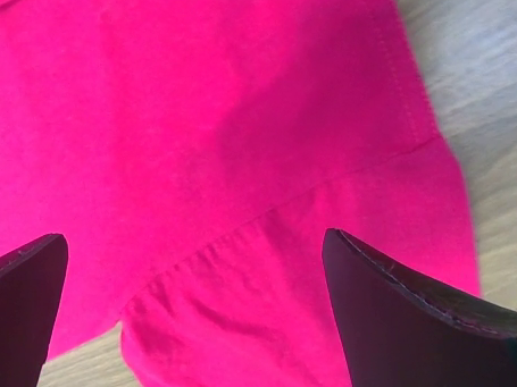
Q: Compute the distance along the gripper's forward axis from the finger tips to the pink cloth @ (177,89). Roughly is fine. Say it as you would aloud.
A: seven centimetres
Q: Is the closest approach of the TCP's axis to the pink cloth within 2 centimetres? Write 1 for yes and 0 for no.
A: 1
